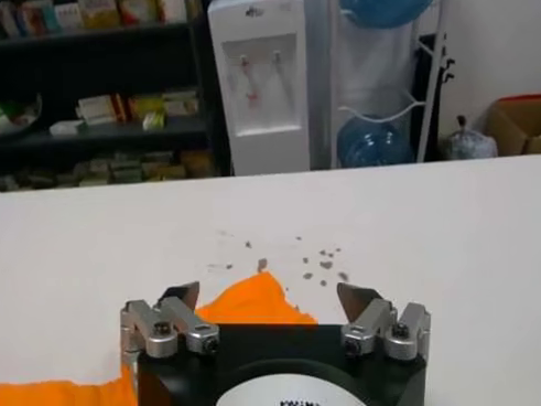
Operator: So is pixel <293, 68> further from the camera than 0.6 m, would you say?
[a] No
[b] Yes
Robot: b
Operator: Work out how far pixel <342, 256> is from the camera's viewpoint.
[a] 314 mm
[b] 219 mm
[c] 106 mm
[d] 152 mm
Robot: a
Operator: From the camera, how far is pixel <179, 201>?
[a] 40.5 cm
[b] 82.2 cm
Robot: a
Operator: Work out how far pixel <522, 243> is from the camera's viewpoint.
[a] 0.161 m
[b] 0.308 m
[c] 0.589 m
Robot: b
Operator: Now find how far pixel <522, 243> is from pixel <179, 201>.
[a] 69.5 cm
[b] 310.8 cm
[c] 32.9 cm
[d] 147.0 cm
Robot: c
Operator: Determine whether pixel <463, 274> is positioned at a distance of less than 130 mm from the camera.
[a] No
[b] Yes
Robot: a
